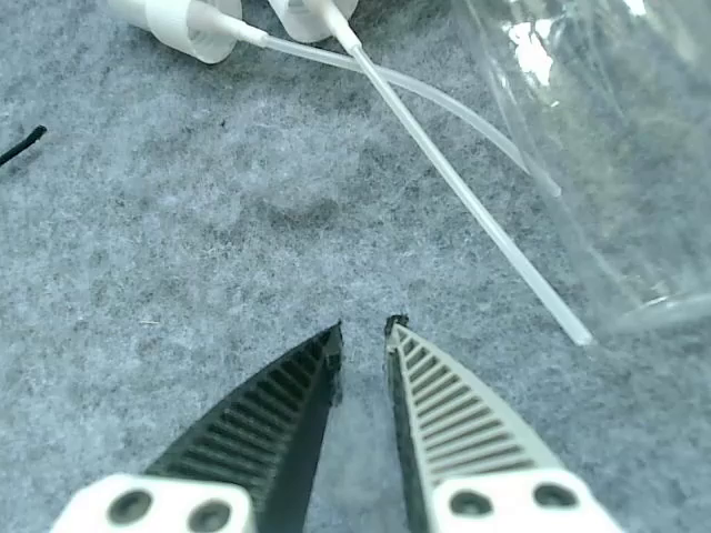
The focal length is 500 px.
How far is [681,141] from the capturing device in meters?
0.120

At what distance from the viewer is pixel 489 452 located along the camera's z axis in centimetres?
8.9

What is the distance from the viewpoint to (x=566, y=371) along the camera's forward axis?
4.94 inches

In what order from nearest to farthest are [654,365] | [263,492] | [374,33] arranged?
[263,492], [654,365], [374,33]

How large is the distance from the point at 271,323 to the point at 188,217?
0.043 m

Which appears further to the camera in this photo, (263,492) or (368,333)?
(368,333)

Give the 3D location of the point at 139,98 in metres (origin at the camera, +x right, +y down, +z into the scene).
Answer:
(-0.069, -0.054, 0.162)

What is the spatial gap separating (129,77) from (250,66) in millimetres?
43

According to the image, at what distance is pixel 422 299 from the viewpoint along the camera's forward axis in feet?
0.443

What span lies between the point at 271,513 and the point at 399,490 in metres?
0.062

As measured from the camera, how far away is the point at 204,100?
6.12 inches

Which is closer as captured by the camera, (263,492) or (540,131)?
(263,492)

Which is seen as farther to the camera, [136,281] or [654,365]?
[136,281]

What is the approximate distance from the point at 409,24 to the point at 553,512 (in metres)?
0.123

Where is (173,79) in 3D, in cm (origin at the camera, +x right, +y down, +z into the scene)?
(-5.7, -5.9, 15.9)

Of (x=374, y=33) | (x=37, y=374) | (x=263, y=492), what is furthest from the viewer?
(x=37, y=374)

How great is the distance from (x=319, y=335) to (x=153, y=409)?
0.063 meters

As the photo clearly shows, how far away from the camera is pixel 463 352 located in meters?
0.132

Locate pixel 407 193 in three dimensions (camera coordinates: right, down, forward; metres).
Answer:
(0.014, -0.020, 0.137)

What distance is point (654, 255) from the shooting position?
0.121 metres

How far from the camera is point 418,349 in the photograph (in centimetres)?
11.8

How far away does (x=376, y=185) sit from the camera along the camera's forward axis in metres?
0.139

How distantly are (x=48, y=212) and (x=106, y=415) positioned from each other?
7.1 centimetres
